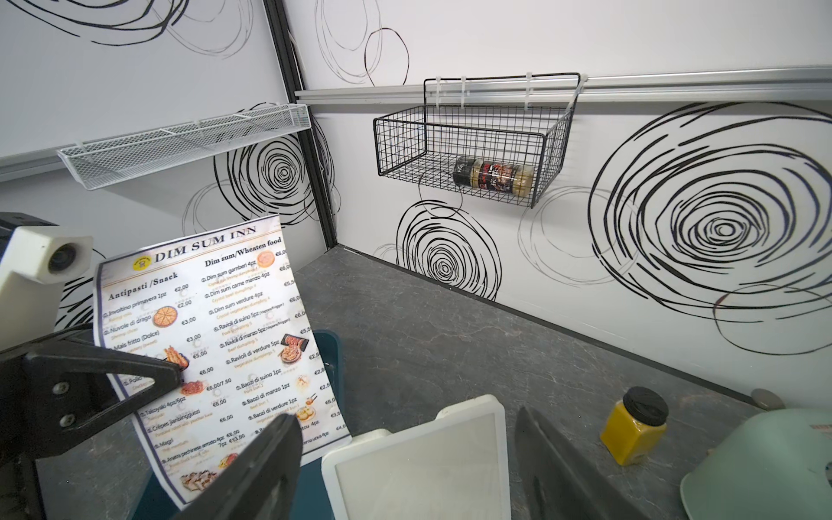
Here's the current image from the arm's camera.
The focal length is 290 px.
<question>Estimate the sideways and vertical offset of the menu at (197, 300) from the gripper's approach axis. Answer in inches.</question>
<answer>left 6.3 and down 1.4</answer>
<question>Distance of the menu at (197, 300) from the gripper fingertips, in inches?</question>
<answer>8.0</answer>
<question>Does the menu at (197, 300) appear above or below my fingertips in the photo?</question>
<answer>above</answer>
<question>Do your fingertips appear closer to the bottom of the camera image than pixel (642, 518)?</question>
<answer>no</answer>
